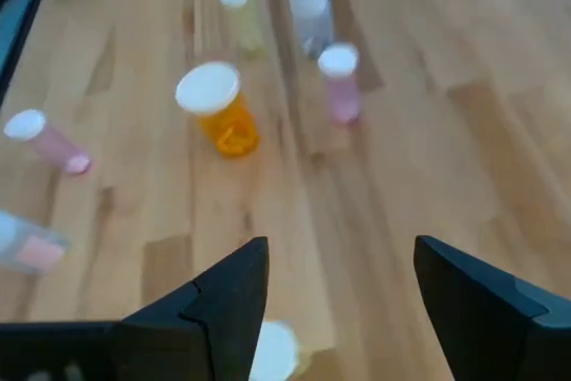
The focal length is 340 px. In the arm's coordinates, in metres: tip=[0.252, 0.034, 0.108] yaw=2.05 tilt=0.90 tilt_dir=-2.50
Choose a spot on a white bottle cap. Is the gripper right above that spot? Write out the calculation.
White bottle cap: pixel (339, 58)
Spot straight below the gripper: (369, 319)
Offset right in the image ≈ -0.004 m
Offset up in the image ≈ 0.162 m
Image right, in the arm's axes = (cos(yaw), sin(yaw)) = (cos(2.05), sin(2.05)) = (-0.461, 0.887)
Image up, in the arm's axes = (-sin(yaw), cos(yaw)) = (-0.887, -0.461)
Move = offset right * image right + offset up * image up = -0.004 * (-0.461, 0.887) + 0.162 * (-0.887, -0.461) = (-0.142, -0.078) m
Target = tip + move = (0.252, 0.034) + (-0.142, -0.078) = (0.110, -0.044) m
Distance to move = sqrt((-0.142)^2 + (-0.078)^2) = 0.162 m
Lined up (within 0.02 m)? 0.162 >= 0.02, so no
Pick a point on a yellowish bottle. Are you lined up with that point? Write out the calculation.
Yellowish bottle: pixel (209, 96)
Spot straight below the gripper: (369, 319)
Offset right in the image ≈ -0.094 m
Offset up in the image ≈ 0.137 m
Image right, in the arm's axes = (cos(yaw), sin(yaw)) = (cos(2.05), sin(2.05)) = (-0.461, 0.887)
Image up, in the arm's axes = (-sin(yaw), cos(yaw)) = (-0.887, -0.461)
Move = offset right * image right + offset up * image up = -0.094 * (-0.461, 0.887) + 0.137 * (-0.887, -0.461) = (-0.078, -0.147) m
Target = tip + move = (0.252, 0.034) + (-0.078, -0.147) = (0.174, -0.113) m
Distance to move = sqrt((-0.078)^2 + (-0.147)^2) = 0.166 m
Lined up (within 0.02 m)? 0.166 >= 0.02, so no
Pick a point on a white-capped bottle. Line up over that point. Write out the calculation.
White-capped bottle: pixel (10, 242)
Spot straight below the gripper: (369, 319)
Offset right in the image ≈ -0.235 m
Offset up in the image ≈ 0.047 m
Image right, in the arm's axes = (cos(yaw), sin(yaw)) = (cos(2.05), sin(2.05)) = (-0.461, 0.887)
Image up, in the arm's axes = (-sin(yaw), cos(yaw)) = (-0.887, -0.461)
Move = offset right * image right + offset up * image up = -0.235 * (-0.461, 0.887) + 0.047 * (-0.887, -0.461) = (0.067, -0.230) m
Target = tip + move = (0.252, 0.034) + (0.067, -0.230) = (0.319, -0.196) m
Distance to move = sqrt(0.067^2 + (-0.230)^2) = 0.240 m
Lined up to begin with (within 0.02 m)? 0.240 >= 0.02, so no
